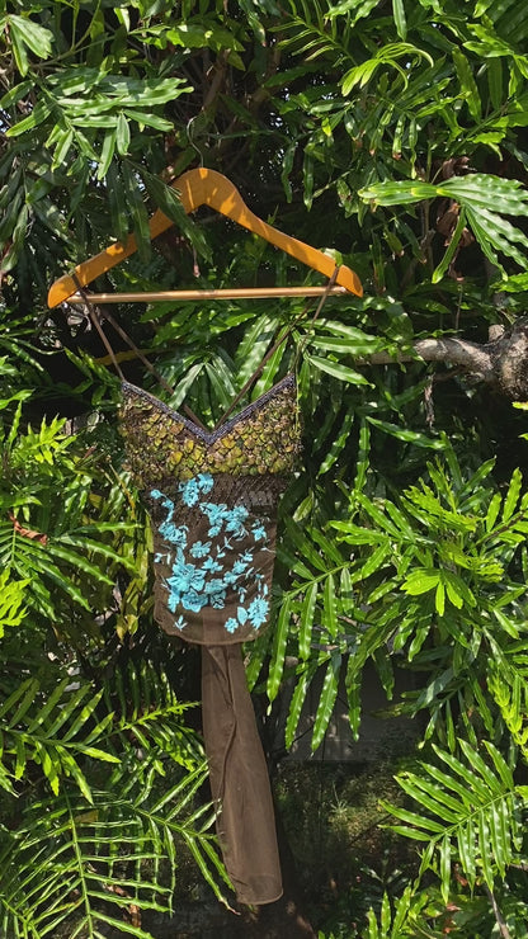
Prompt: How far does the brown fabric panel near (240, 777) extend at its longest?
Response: 38cm

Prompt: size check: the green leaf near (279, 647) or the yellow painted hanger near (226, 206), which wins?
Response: the yellow painted hanger

